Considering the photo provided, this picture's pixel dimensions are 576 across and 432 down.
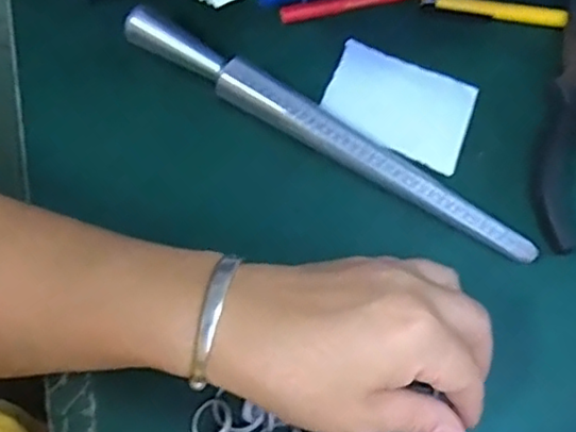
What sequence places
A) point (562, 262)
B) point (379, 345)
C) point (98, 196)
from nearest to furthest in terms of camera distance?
point (379, 345) < point (562, 262) < point (98, 196)

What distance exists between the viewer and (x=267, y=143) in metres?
0.354

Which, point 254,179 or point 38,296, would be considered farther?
point 254,179

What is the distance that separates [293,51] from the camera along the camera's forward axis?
0.366m

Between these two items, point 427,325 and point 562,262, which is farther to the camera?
point 562,262

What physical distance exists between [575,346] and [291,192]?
0.530 feet

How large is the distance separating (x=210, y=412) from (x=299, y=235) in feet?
0.317

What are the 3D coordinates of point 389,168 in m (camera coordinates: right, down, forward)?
(0.051, -0.024, 0.332)

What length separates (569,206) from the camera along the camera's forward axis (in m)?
0.334

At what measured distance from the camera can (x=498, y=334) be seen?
0.324 metres

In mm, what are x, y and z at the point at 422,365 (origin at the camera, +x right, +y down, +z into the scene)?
(51, 56, 250)

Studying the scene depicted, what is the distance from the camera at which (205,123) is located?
0.362 m

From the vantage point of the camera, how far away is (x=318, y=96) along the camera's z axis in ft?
1.178

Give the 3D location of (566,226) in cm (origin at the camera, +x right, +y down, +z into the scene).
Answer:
(14.1, 0.5, 33.1)

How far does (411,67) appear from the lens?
1.187ft

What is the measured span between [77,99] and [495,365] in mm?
261

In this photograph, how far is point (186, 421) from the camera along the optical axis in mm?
313

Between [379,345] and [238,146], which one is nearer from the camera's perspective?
[379,345]

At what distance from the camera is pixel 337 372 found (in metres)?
0.248

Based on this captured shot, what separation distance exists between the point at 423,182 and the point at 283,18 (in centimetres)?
12.2

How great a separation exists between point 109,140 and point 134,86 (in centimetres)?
3.3

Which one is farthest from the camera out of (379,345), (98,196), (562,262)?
(98,196)

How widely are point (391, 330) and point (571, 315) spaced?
12.7 centimetres
